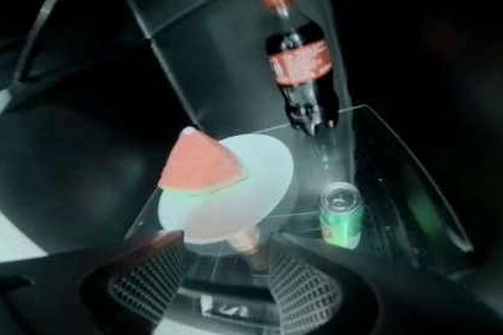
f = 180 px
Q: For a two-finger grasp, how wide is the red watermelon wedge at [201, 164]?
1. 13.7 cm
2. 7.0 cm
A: 2
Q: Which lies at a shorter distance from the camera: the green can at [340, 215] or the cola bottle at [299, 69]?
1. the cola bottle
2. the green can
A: 1
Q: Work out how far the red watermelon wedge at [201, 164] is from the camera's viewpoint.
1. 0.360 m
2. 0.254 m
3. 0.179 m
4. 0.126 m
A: 3
